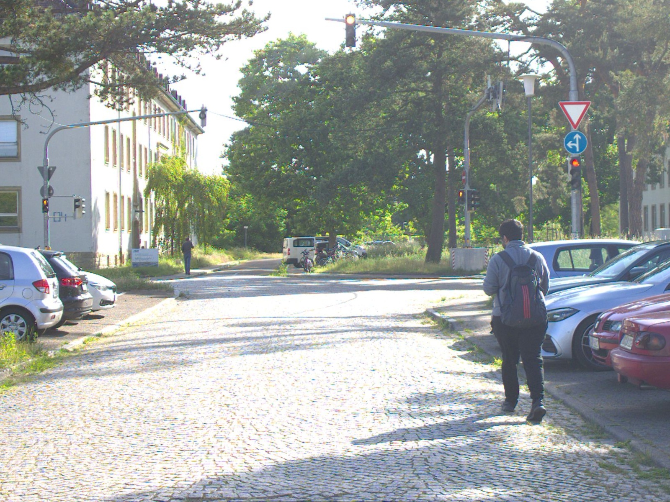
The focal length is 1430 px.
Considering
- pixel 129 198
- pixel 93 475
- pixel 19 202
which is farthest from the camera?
pixel 129 198

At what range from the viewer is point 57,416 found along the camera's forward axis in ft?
41.1

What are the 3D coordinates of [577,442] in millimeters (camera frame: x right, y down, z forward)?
(1896, 1491, 11250)

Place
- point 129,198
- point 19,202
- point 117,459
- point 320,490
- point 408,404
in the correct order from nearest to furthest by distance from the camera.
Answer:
point 320,490, point 117,459, point 408,404, point 19,202, point 129,198

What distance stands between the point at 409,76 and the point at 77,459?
178 ft

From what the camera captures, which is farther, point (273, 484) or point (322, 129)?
point (322, 129)

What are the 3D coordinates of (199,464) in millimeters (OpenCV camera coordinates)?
(-903, 1421, 9593)

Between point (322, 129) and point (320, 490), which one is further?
point (322, 129)

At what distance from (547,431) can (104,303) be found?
18385 mm

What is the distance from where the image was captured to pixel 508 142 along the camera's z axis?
6140 centimetres

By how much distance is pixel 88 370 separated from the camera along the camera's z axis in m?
17.3

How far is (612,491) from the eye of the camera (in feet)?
29.5

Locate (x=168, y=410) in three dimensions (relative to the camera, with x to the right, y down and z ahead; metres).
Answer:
(-1.46, 1.39, 12.57)

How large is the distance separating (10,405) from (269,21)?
28.2 meters

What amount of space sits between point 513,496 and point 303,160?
6804 cm

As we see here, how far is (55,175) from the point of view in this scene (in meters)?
70.0

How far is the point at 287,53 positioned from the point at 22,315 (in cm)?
5982

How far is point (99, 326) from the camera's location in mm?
26196

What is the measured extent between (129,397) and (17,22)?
26.3 metres

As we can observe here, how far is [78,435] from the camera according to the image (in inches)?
445

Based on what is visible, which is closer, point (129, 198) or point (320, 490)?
point (320, 490)

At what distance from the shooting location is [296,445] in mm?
10599

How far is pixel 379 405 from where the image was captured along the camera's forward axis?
13.0 m
